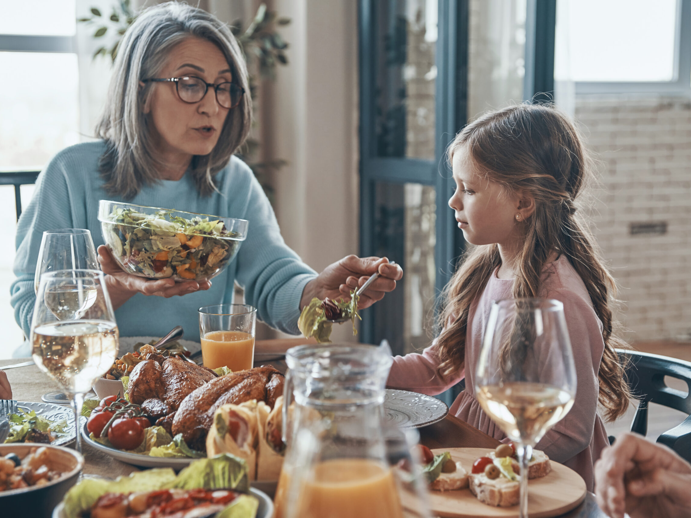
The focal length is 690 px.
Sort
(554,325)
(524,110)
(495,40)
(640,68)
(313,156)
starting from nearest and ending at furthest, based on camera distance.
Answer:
(554,325), (524,110), (495,40), (313,156), (640,68)

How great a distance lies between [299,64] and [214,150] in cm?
150

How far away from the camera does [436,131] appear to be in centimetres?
275

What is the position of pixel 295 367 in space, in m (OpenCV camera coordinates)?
(-0.04, 0.09, 0.58)

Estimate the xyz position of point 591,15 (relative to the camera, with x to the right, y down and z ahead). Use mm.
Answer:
(1644, -1636, 4696)

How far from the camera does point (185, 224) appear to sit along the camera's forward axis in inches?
49.8

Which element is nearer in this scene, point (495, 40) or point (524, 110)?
point (524, 110)

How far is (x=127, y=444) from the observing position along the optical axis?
33.7 inches

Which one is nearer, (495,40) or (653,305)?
(495,40)

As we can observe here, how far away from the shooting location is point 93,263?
1178 mm

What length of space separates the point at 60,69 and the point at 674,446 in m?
3.41

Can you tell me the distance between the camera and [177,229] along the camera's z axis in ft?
4.09

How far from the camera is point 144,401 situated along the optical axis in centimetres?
95

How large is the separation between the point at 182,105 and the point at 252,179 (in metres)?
0.41

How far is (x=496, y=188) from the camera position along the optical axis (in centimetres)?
148

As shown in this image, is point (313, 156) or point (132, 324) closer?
point (132, 324)

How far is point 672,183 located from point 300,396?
491 cm

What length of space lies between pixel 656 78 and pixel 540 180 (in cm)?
402

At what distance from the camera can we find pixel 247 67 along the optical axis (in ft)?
10.3

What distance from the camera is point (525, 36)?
2526 mm

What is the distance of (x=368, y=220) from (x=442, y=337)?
197 centimetres

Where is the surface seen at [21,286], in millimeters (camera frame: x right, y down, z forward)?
(-770, 65, 1633)

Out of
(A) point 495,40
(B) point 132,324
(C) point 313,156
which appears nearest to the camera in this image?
(B) point 132,324
